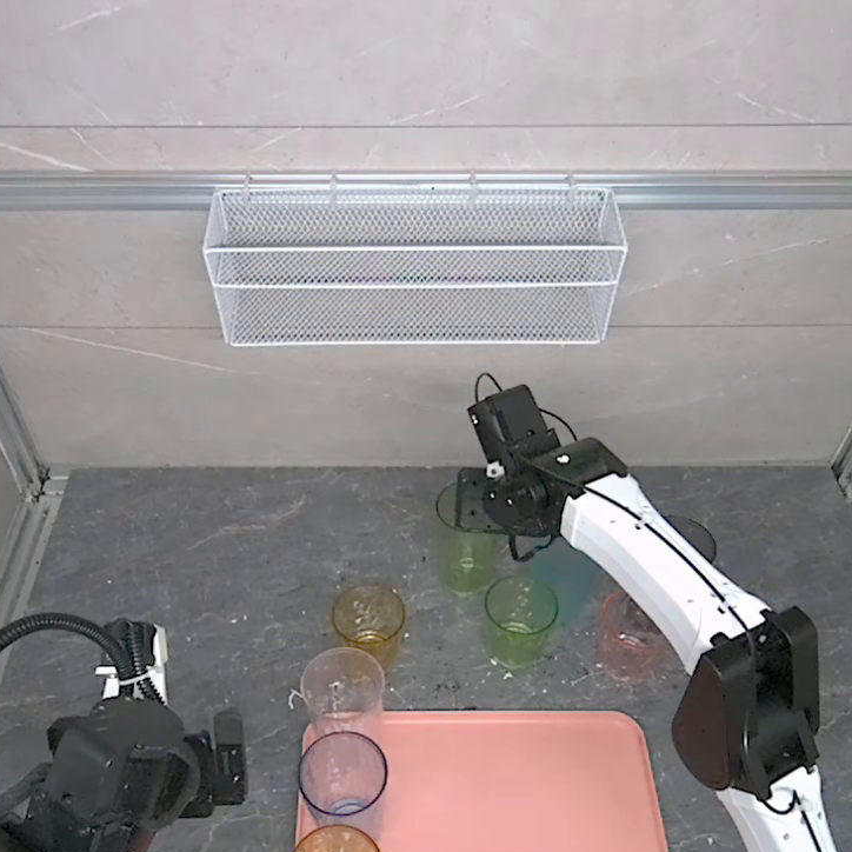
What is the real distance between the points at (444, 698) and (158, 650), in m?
0.460
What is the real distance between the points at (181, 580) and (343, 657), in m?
0.332
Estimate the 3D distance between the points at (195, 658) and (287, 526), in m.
0.232
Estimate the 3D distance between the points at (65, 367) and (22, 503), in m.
0.247
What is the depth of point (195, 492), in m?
1.216
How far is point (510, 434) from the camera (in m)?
0.791
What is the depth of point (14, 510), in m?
1.259
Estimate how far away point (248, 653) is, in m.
1.043
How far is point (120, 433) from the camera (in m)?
1.225
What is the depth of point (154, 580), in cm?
111.1
